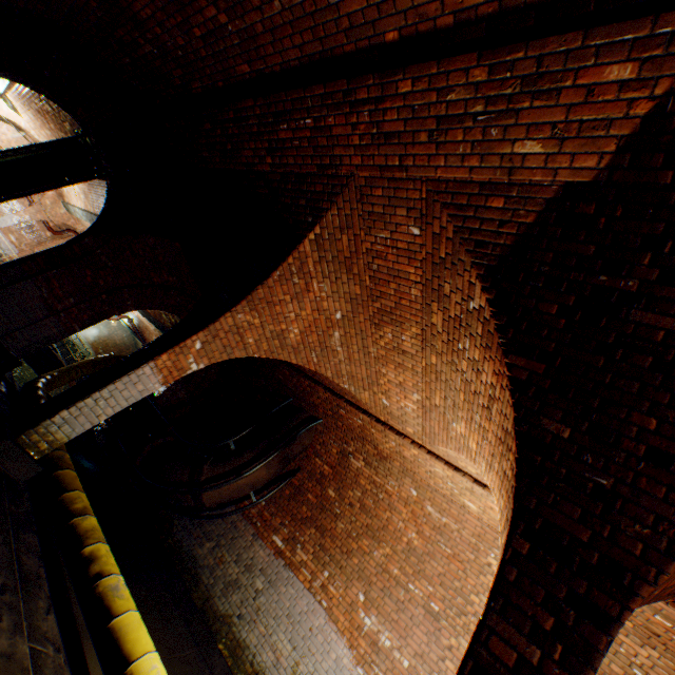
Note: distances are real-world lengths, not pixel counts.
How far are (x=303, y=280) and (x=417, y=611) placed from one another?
19.6ft

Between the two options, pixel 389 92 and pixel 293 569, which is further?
pixel 293 569

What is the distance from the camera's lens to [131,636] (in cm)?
345

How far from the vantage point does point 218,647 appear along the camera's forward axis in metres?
6.01

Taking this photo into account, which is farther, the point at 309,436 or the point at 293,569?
the point at 309,436

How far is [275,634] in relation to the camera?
6.06 m

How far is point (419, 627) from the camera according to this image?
5738 mm

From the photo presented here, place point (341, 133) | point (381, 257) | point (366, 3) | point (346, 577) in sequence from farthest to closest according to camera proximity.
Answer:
point (346, 577) → point (381, 257) → point (341, 133) → point (366, 3)

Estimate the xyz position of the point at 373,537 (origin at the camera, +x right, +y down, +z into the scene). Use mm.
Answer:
(728, 3997, 6750)

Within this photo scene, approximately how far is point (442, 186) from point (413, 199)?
359mm

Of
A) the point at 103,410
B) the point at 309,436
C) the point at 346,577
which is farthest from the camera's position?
the point at 309,436

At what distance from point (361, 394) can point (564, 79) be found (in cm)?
483

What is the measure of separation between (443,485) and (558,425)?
365 centimetres

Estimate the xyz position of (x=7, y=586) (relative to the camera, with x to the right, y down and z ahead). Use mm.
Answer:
(-2558, 1936, 2619)

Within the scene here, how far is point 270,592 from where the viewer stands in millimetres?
6586

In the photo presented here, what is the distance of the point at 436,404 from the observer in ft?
15.5

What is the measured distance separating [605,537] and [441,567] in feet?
15.8

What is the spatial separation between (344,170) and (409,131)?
92 centimetres

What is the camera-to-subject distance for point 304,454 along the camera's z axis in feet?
27.2

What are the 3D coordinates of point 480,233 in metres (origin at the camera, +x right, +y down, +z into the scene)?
(1.25, -0.91, 2.95)

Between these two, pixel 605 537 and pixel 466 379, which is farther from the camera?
pixel 466 379

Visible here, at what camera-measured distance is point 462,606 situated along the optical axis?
5617mm

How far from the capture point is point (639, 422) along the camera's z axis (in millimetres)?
2213
